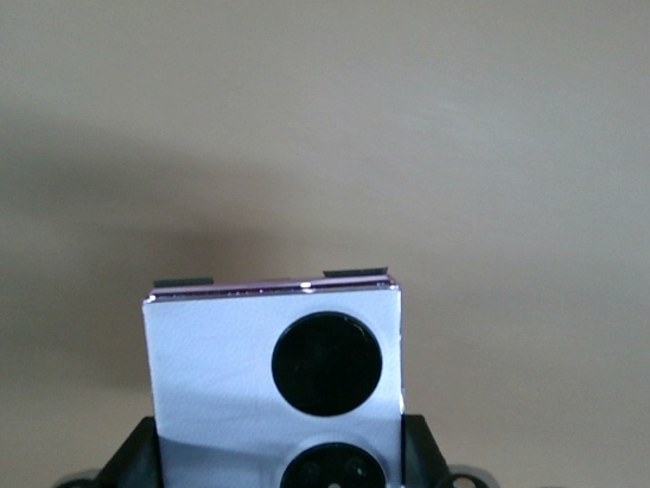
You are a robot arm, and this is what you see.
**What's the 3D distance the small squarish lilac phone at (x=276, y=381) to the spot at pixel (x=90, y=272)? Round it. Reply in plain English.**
6 in

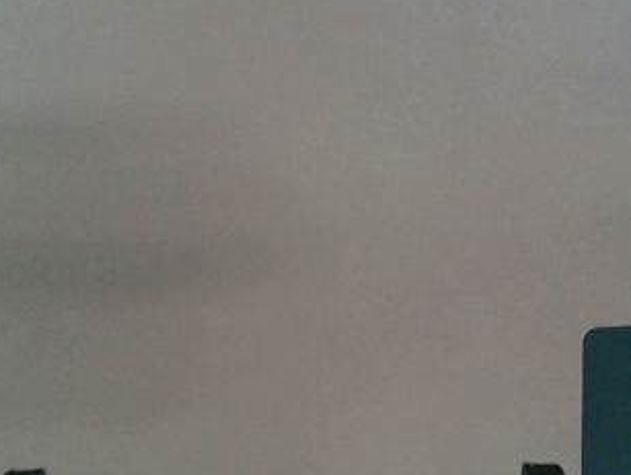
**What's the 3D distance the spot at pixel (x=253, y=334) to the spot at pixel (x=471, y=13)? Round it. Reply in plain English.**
11 in

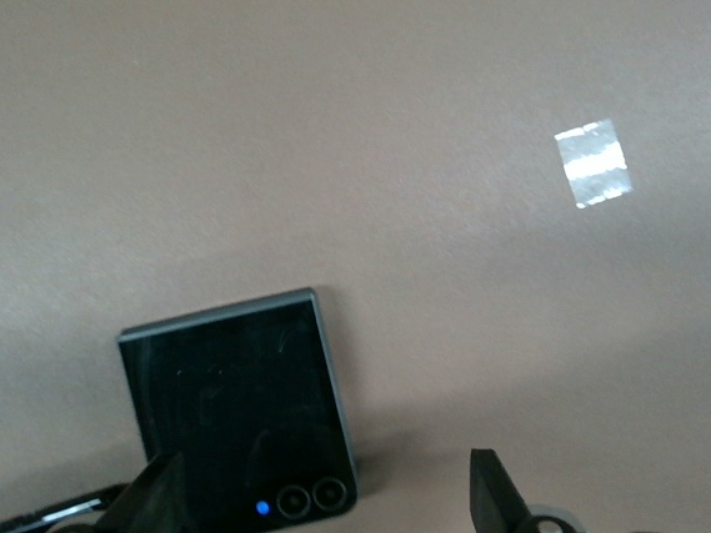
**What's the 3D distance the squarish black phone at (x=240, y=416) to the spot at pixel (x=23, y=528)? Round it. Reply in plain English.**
4 in

